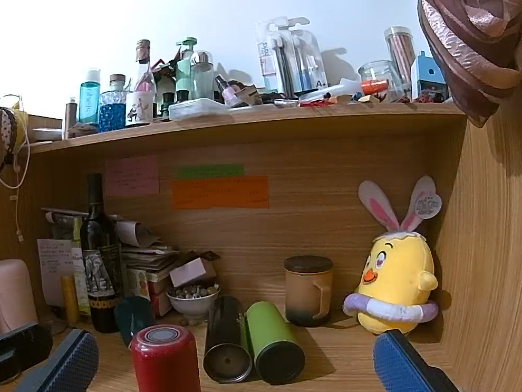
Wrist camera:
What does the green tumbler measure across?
5.7 cm
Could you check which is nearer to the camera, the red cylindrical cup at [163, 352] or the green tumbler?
the red cylindrical cup
